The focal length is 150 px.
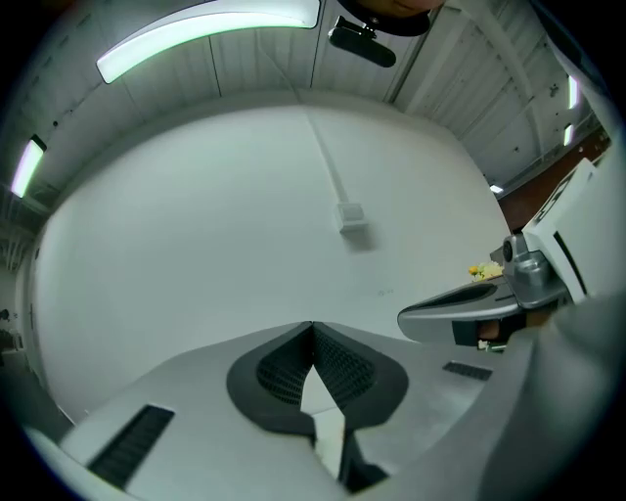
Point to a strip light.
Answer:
(204, 30)

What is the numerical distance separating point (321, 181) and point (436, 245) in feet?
1.831

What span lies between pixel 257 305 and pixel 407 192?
2.477ft

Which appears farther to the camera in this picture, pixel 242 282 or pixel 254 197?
pixel 254 197

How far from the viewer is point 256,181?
483 millimetres

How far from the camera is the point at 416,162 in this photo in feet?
2.287

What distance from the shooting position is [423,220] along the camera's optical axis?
0.556 m

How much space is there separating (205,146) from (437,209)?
116.4 centimetres

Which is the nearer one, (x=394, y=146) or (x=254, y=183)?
(x=254, y=183)

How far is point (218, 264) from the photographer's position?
0.383 metres

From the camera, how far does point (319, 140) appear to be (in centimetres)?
60.6

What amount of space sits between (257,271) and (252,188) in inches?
11.52

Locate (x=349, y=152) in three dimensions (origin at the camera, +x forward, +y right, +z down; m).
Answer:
(0.610, 0.174, -0.465)

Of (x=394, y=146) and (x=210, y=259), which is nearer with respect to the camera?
(x=210, y=259)

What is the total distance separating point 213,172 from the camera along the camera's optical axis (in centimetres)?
47.1

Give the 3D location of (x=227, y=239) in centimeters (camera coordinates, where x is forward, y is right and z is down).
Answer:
(40.8, -25.7, -3.4)

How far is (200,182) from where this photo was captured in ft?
1.478

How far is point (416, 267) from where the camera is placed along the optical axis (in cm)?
47.9
